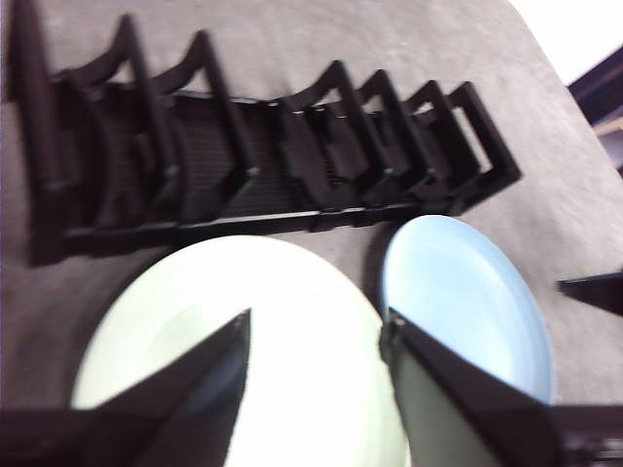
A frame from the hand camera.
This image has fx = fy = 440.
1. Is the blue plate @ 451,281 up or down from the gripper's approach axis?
down
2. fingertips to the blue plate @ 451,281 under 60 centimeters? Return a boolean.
true
